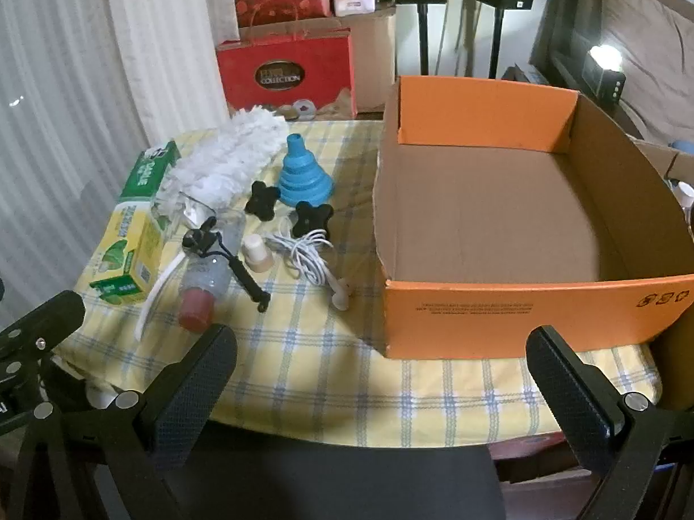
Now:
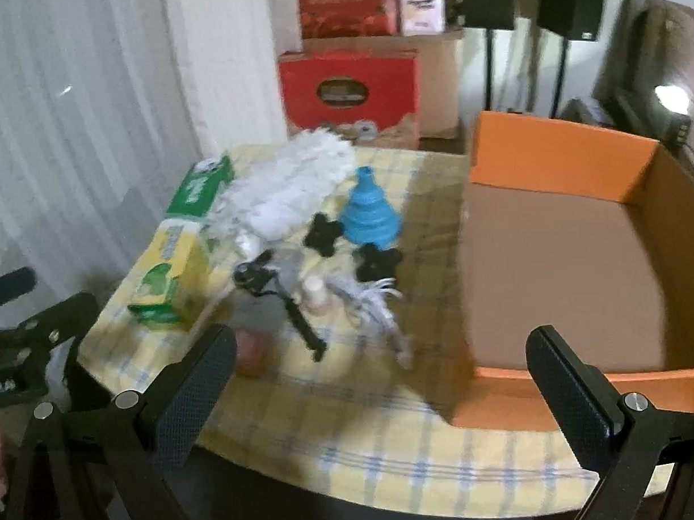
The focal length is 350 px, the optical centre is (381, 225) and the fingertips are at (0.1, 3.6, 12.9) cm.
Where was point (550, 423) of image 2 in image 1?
[486, 353]
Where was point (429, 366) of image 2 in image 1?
[364, 305]
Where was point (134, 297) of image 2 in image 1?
[96, 275]
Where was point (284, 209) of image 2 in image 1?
[225, 180]
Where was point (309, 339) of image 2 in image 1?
[252, 291]
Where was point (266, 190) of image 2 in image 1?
[208, 165]
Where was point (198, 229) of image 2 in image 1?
[149, 207]
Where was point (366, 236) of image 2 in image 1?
[299, 196]
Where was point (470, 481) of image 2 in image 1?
[411, 409]
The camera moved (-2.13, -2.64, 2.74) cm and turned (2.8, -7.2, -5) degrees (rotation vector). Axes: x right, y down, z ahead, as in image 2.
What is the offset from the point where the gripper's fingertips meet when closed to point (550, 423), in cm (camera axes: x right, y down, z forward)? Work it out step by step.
Same point in image 1: (486, 353)
Lens distortion: too large to triangulate
Depth ≈ 17.7 cm
Right of the camera ≈ 10.8 cm
Down from the camera ≈ 12.7 cm
From the fingertips = (right, down, depth) - fingertips = (10.8, 12.7, 17.7) - (0.1, 3.6, 12.9) = (10.7, 9.1, 4.8) cm
Between the fingers? no
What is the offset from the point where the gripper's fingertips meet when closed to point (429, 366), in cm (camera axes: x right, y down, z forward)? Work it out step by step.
Same point in image 1: (364, 305)
Lens distortion: too large to triangulate
Depth ≈ 24.2 cm
Right of the camera ≈ 3.6 cm
Down from the camera ≈ 10.4 cm
From the fingertips = (right, down, depth) - fingertips = (3.6, 10.4, 24.2) - (0.1, 3.6, 12.9) = (3.5, 6.8, 11.3) cm
Between the fingers? no
